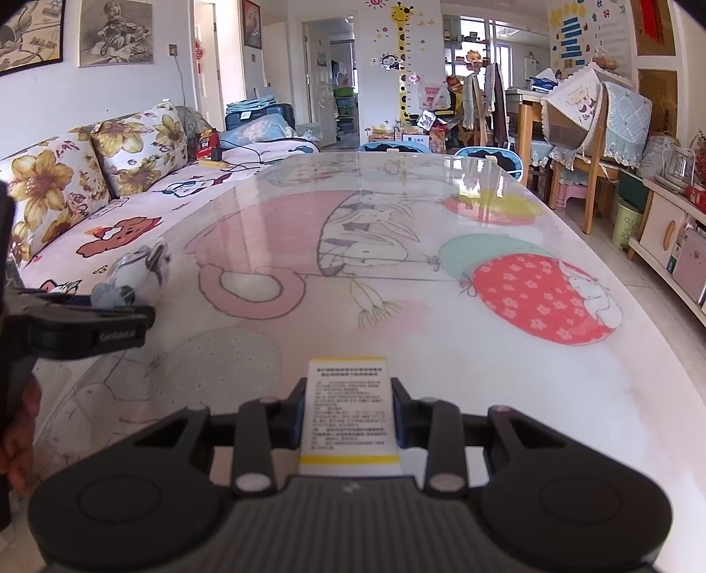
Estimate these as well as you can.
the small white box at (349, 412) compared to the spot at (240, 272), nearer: The small white box at (349, 412).
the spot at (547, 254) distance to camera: 29.7 cm.
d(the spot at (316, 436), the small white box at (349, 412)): 1.4 cm.
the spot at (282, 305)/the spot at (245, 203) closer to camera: The spot at (282, 305).
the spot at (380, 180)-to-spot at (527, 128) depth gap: 97.1 cm.
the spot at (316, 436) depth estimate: 9.8 cm.
